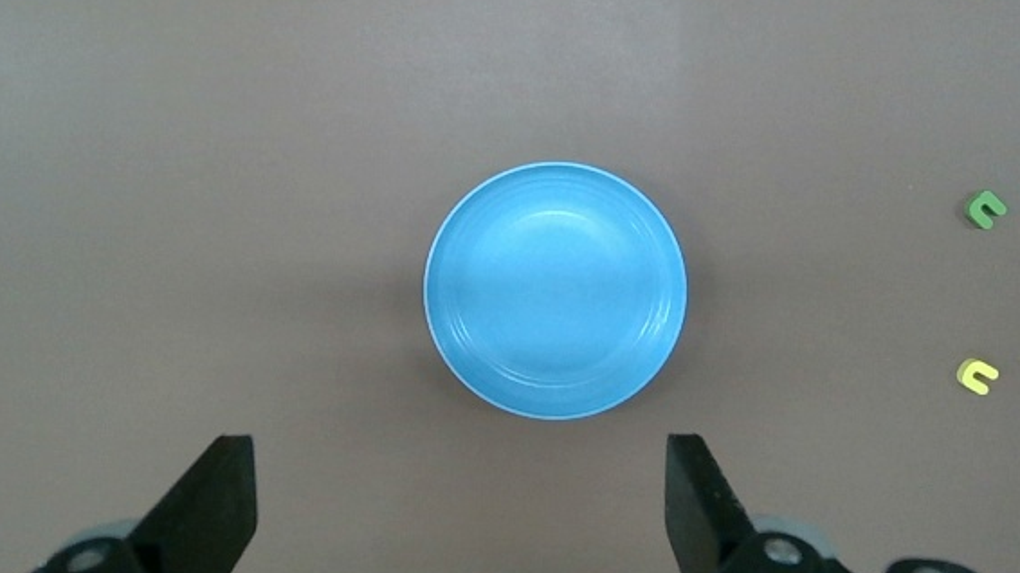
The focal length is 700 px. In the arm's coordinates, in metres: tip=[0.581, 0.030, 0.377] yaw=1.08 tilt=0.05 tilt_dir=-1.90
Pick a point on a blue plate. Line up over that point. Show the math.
Blue plate: pixel (555, 291)
Going straight down, the gripper lands at: (517, 220)
Error right in the picture ≈ 0.029 m
Error up in the picture ≈ -0.055 m
Picture right, in the arm's axes = (cos(yaw), sin(yaw)) = (cos(1.08), sin(1.08)) = (0.471, 0.882)
Picture up, in the arm's axes = (-sin(yaw), cos(yaw)) = (-0.882, 0.471)
Move = error right × picture right + error up × picture up = 0.029 × (0.471, 0.882) + (-0.055) × (-0.882, 0.471) = (0.062, 0.000) m
New position = tip + move = (0.581, 0.030) + (0.062, 0.000) = (0.643, 0.030) m
Length of the move = √(0.062² + 0.000²) = 0.062 m
Lined up before moving (within 0.02 m)? 0.062 ≥ 0.02, so no
